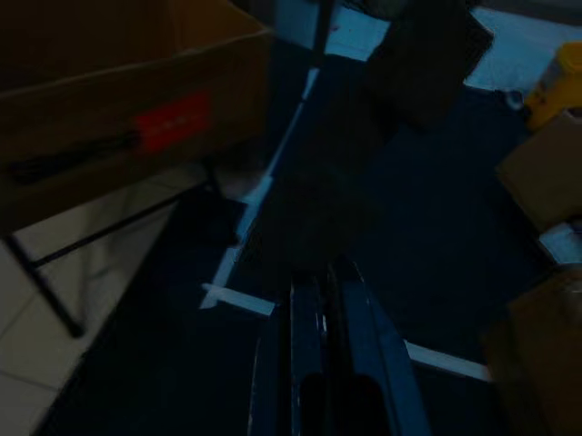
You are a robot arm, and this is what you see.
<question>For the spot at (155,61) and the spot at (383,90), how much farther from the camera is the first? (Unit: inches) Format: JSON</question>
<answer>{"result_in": 12.4}</answer>
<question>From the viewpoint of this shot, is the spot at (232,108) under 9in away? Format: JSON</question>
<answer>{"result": false}</answer>
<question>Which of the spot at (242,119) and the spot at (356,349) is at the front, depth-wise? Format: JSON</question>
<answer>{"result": "spot at (356,349)"}</answer>
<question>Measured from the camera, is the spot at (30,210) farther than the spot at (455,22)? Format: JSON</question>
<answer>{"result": true}</answer>
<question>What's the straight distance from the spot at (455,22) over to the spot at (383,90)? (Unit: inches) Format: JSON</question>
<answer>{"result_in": 0.9}</answer>
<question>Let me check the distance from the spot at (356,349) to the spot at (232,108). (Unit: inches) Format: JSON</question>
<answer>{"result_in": 20.2}</answer>
